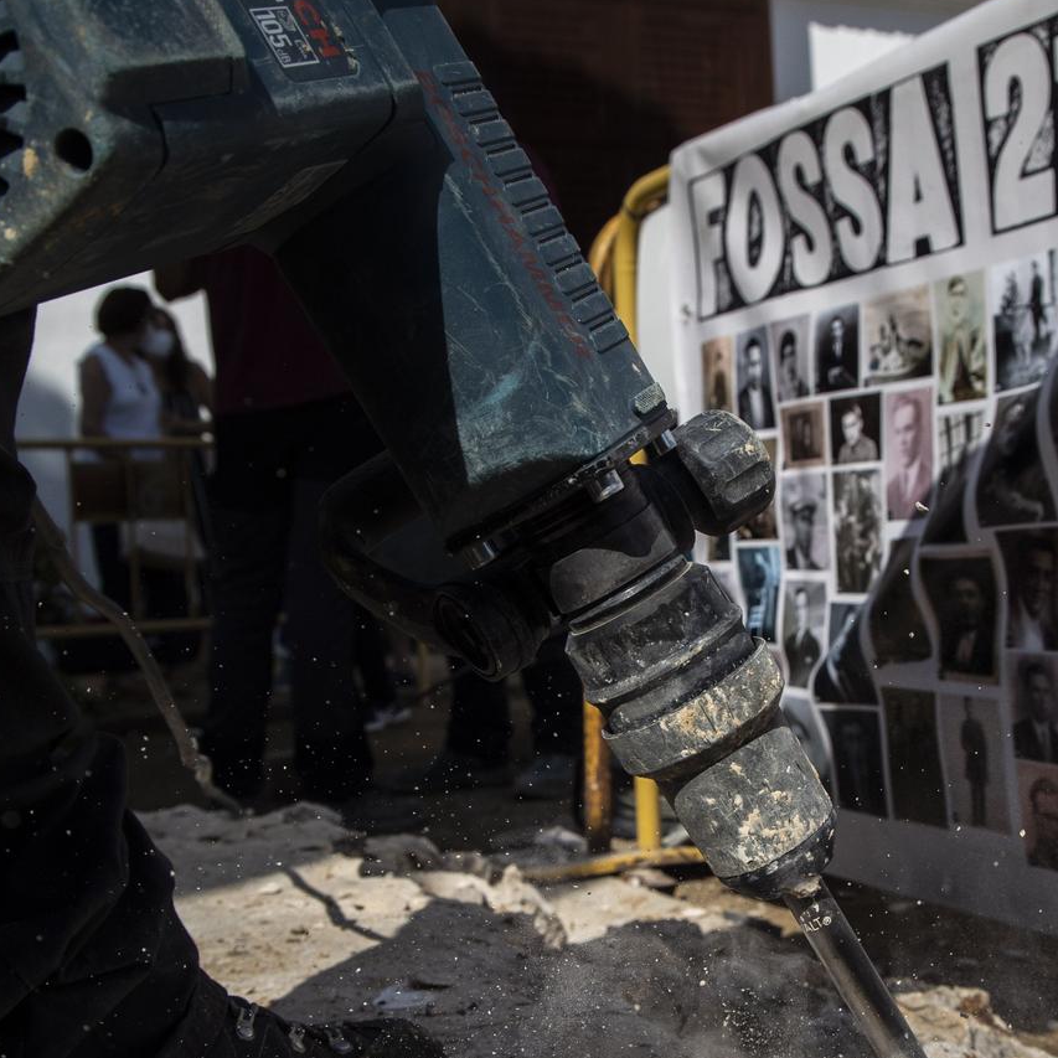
[INFO] the black work trousers located at x=282, y=597 range from camera (metres): 3.55
